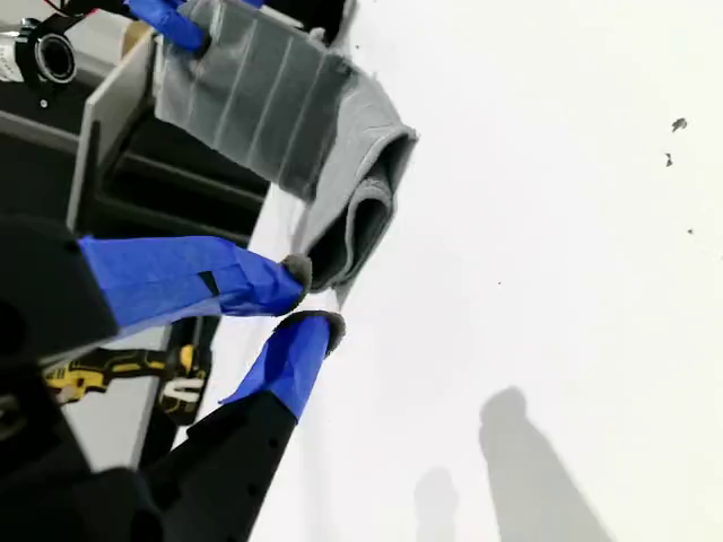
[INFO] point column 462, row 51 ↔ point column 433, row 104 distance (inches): 1
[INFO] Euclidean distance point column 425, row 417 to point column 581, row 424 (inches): 3
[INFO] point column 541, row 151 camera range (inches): 6
